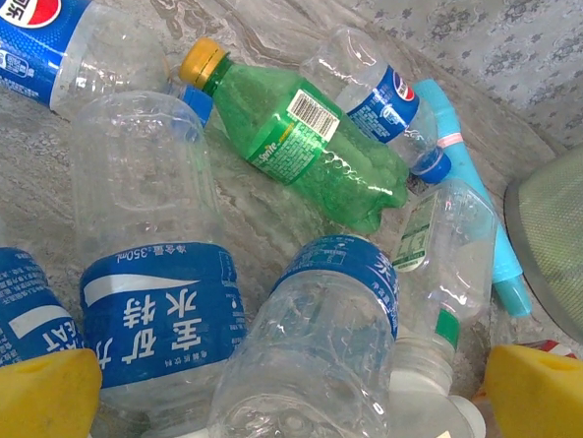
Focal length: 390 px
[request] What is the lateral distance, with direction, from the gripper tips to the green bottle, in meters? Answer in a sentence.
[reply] The off-center distance of the green bottle from the gripper centerline is 0.003 m to the left.
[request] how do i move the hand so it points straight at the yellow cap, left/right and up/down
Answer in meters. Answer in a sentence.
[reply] For a straight-on approach to the yellow cap, shift the end effector 0.048 m to the left and 0.065 m up.
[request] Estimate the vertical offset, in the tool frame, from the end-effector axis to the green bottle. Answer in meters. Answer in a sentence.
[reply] In the wrist view, the vertical jog that puts the tool tip in line with the green bottle is 0.027 m up.
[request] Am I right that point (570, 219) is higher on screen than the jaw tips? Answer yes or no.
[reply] Yes.
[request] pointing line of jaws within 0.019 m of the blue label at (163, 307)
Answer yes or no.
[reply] no
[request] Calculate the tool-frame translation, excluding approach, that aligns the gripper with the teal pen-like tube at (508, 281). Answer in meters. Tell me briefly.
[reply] You'd move 0.195 m to the right and 0.121 m down.
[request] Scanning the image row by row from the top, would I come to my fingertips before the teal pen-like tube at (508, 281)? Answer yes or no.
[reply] No.
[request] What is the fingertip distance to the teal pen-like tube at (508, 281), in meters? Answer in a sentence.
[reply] The straight-line distance between the gripper tips and the teal pen-like tube at (508, 281) is 0.317 m.
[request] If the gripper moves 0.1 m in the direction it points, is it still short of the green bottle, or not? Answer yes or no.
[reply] yes
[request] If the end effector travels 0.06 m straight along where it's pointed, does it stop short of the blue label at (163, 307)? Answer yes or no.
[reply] no
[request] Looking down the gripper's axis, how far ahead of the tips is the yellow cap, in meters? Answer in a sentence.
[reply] The approach-axis offset between the TCP and the yellow cap is 0.170 m.
